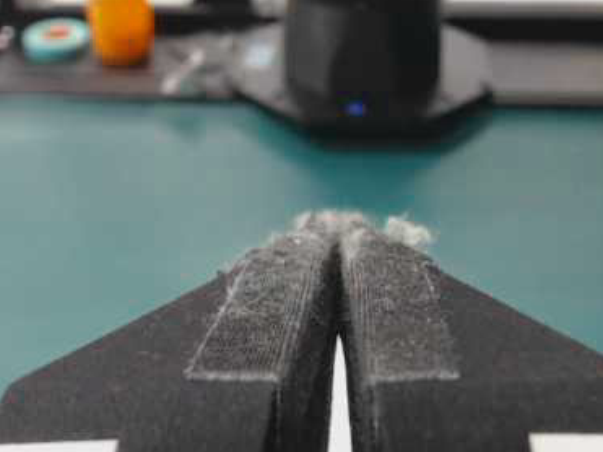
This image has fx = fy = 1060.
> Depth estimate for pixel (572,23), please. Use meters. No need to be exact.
approx. 0.93 meters
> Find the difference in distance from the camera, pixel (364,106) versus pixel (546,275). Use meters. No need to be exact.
approx. 0.13 meters
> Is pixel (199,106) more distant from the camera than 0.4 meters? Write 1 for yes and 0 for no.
1
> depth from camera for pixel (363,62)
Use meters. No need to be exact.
approx. 0.75 meters
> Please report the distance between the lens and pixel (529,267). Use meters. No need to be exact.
approx. 0.64 meters
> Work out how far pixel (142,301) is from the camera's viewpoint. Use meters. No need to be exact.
approx. 0.62 meters
